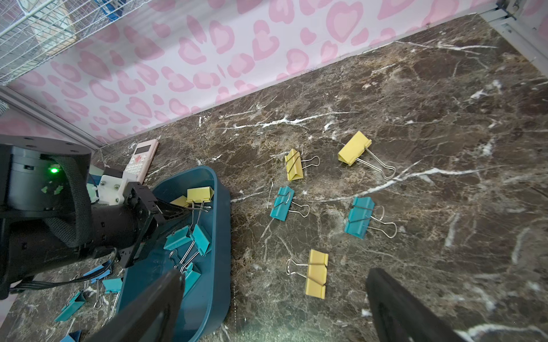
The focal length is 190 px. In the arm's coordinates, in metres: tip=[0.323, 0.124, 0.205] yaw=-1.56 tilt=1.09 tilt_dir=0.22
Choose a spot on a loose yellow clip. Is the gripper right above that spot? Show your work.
Loose yellow clip: at (317, 274)
Where the gripper would land: (329, 299)
Error right in the image ≈ -0.010 m
Error up in the image ≈ 0.025 m
Image right, in the arm's axes = (cos(yaw), sin(yaw)) = (cos(-1.56), sin(-1.56)) = (0.011, -1.000)
Image up, in the arm's axes = (-sin(yaw), cos(yaw)) = (1.000, 0.011)
Move = error right × image right + error up × image up = -0.010 × (0.011, -1.000) + 0.025 × (1.000, 0.011) = (0.025, 0.010) m
New position = tip + move = (0.323, 0.124) + (0.025, 0.010) = (0.348, 0.134) m
Length of the move = √(0.025² + 0.010²) = 0.027 m
Lined up (within 0.02 m)? 0.027 ≥ 0.02, so no
